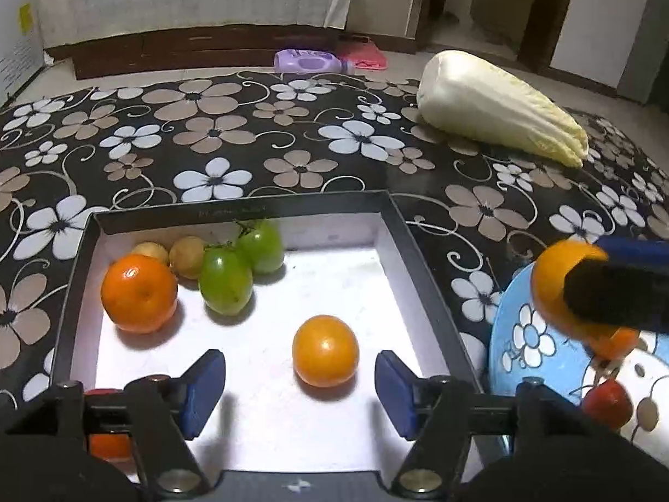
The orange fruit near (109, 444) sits 13.9 cm from the camera.
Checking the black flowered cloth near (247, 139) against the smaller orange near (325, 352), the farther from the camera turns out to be the black flowered cloth.
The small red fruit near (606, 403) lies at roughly 16.1 cm from the camera.
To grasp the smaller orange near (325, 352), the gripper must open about 2.9 cm.
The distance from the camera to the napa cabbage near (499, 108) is 33.3 cm.
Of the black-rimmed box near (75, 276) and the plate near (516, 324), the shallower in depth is the black-rimmed box.
